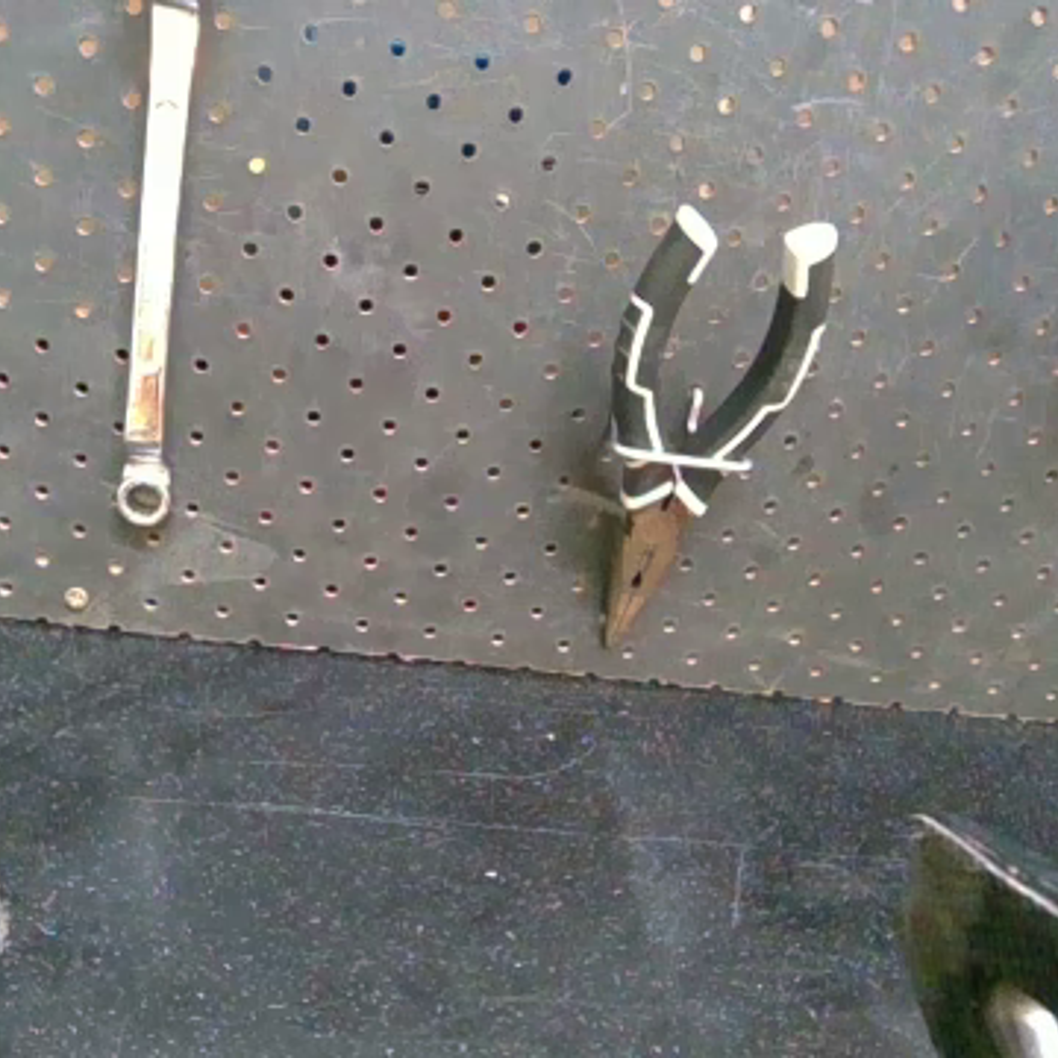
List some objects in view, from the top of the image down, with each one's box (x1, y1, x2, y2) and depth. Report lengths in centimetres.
silver wrench: [118, 0, 200, 526], 34.1 cm
black handled pliers: [605, 206, 838, 647], 31.2 cm

